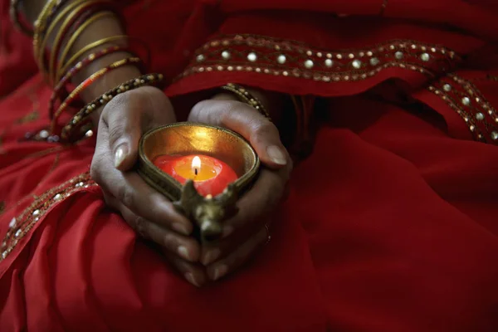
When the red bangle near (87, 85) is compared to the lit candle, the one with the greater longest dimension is the red bangle.
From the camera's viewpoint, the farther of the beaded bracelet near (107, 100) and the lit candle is the beaded bracelet.
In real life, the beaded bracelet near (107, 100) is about 2.8 inches long.
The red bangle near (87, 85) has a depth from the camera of 17.4 inches.
